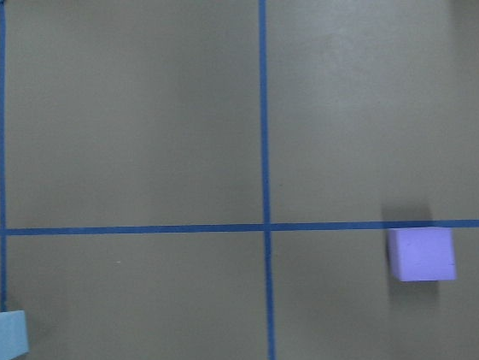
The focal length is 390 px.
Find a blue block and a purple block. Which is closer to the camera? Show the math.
Blue block: at (11, 322), depth ≈ 53.0 cm
Purple block: at (421, 252), depth ≈ 46.0 cm
Depths: 46.0 < 53.0
Closer to the camera: purple block
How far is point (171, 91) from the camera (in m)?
0.559
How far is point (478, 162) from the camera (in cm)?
51.2
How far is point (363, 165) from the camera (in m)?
0.527
